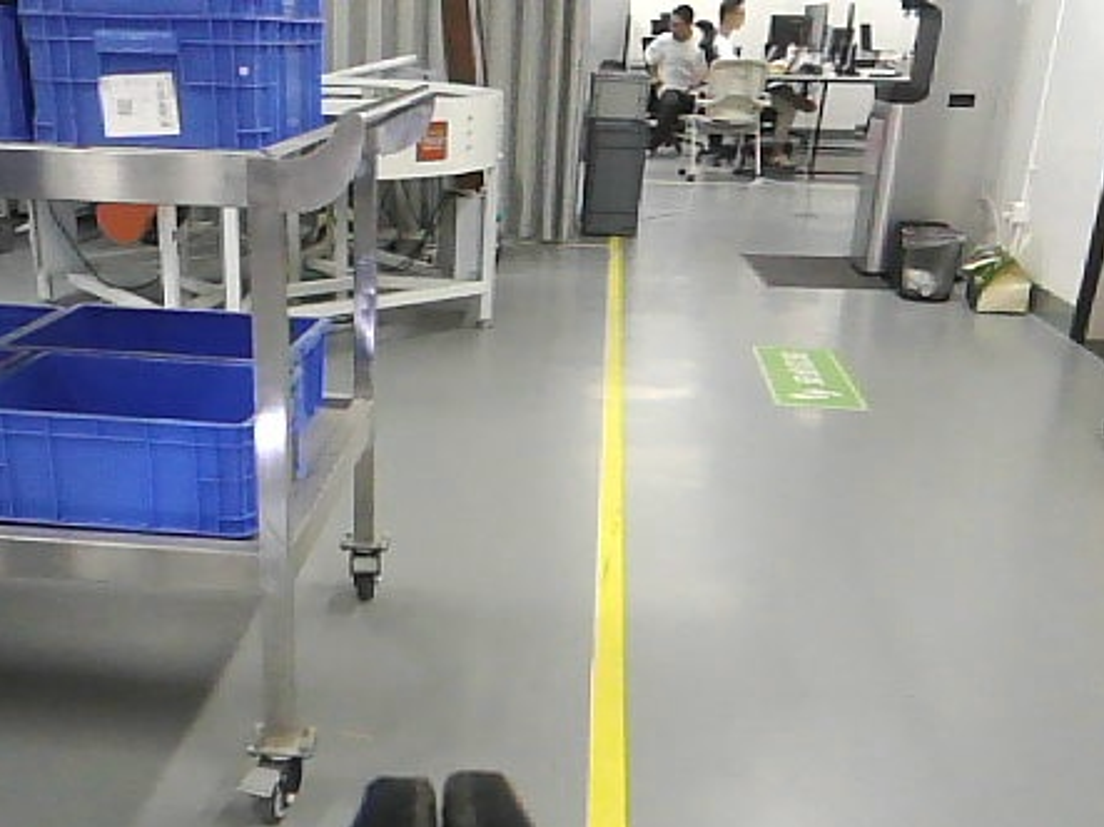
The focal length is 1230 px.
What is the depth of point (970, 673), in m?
2.203
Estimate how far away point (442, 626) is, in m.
2.311
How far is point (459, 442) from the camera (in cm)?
333.9
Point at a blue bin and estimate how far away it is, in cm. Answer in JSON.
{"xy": [73, 437], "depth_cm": 166.2}
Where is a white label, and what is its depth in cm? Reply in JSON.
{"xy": [140, 100], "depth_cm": 158.8}
